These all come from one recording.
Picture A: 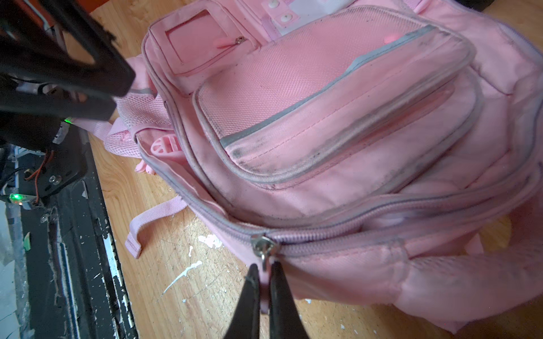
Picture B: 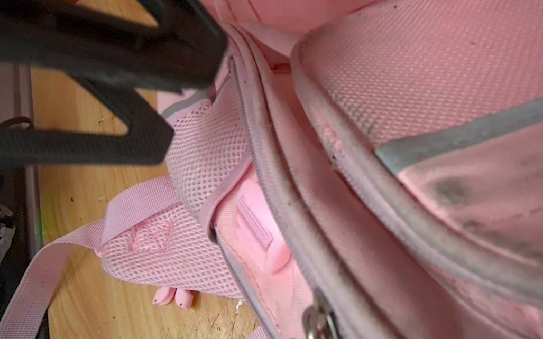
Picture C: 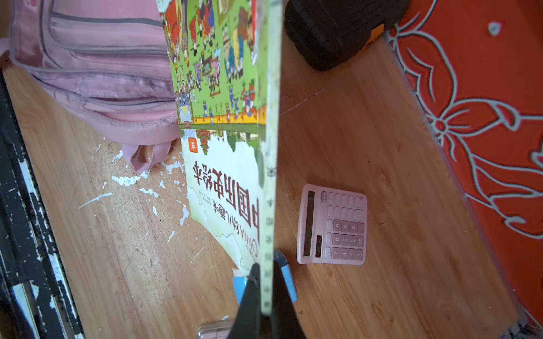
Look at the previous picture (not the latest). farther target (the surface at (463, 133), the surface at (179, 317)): the surface at (179, 317)
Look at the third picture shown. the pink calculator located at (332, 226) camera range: 33 centimetres
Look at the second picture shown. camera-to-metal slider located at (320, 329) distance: 9 centimetres
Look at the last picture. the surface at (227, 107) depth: 11 centimetres
